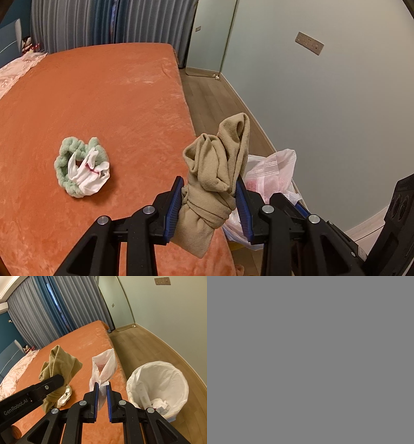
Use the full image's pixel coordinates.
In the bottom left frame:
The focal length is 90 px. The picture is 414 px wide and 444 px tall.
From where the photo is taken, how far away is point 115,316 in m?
1.888

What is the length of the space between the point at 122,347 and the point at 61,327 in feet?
4.707

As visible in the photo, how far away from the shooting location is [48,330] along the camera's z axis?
1853 millimetres

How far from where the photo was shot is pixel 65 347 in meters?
1.011

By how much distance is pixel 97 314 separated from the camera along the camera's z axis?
181.9cm

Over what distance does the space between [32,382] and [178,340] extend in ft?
5.459

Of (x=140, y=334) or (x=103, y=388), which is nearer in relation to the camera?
(x=103, y=388)

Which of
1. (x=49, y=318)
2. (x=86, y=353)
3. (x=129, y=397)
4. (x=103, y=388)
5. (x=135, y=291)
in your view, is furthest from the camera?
(x=49, y=318)

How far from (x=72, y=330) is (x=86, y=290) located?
95.8cm

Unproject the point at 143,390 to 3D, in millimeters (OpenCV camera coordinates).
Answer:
(190, 142, 384)

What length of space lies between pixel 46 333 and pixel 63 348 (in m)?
1.380

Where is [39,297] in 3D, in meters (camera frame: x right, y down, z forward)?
(-1.437, -1.440, 1.305)

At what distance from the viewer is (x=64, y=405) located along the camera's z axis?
1.280 feet

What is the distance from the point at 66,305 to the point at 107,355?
2.018 m

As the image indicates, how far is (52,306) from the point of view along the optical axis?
1.540 metres

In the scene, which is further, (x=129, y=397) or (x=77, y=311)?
(x=77, y=311)

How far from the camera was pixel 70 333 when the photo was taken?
4.797 feet

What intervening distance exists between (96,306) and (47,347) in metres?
1.288

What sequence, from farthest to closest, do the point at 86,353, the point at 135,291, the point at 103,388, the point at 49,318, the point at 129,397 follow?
the point at 49,318, the point at 135,291, the point at 86,353, the point at 129,397, the point at 103,388

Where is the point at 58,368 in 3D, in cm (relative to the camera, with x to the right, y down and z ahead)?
(-6.8, 1.3, 12.4)

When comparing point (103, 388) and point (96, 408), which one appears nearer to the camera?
point (96, 408)

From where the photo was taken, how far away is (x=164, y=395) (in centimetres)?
40.2
